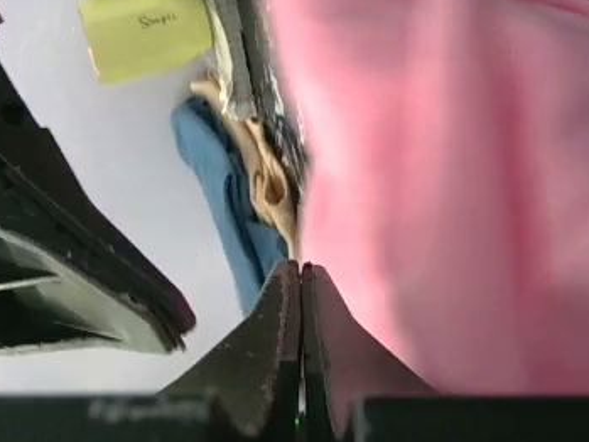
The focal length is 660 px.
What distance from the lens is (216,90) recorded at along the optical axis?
0.704 meters

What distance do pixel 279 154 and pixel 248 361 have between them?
0.466 metres

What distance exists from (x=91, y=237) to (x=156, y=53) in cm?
45.9

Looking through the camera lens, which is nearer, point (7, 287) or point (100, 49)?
point (7, 287)

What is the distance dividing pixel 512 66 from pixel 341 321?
0.197ft

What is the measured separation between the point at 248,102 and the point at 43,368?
54.1cm

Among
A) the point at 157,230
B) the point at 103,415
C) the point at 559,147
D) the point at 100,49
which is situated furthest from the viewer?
the point at 157,230

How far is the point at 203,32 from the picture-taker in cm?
61.3

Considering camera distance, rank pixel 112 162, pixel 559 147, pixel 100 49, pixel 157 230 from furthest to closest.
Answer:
1. pixel 157 230
2. pixel 112 162
3. pixel 100 49
4. pixel 559 147

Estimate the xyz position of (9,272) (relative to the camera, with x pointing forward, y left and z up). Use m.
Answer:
(0.191, 0.081, -0.014)

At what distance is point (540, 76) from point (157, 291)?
0.109 m

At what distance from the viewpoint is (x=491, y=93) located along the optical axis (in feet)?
0.401

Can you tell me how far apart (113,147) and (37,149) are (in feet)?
1.973

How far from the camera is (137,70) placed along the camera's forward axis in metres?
0.608

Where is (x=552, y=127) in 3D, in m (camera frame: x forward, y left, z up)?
(0.115, -0.046, 0.017)

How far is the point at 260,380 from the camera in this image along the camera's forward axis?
0.263 ft

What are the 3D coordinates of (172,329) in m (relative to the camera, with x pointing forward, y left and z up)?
(0.178, 0.032, -0.029)

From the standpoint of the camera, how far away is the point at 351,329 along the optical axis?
0.100 m

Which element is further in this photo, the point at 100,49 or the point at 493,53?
the point at 100,49

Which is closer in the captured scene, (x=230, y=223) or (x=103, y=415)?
(x=103, y=415)

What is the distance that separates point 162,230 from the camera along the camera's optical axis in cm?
86.4

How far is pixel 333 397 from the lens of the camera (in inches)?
2.95

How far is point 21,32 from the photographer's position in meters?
0.667
